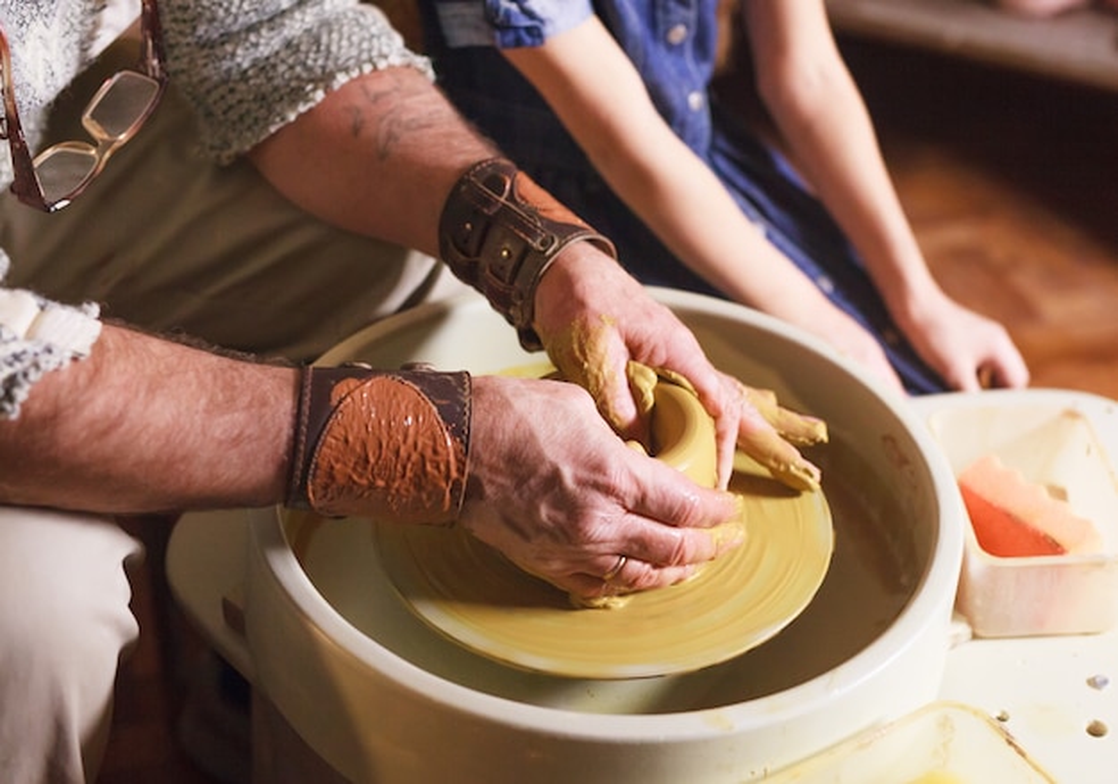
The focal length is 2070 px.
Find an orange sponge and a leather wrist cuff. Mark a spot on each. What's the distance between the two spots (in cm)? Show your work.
Orange sponge: pixel (1020, 515), depth ~ 116.9 cm
Leather wrist cuff: pixel (508, 238), depth ~ 115.1 cm
Offset in the image plane ~ 32.8 cm
Depth offset = 116.9 - 115.1 = 1.8 cm
Straight-line distance = sqrt(offset in the image plane**2 + depth offset**2) = sqrt(32.8**2 + 1.8**2) = 32.8 cm
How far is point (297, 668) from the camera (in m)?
1.028
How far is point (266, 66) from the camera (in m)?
1.213
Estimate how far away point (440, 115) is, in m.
1.222
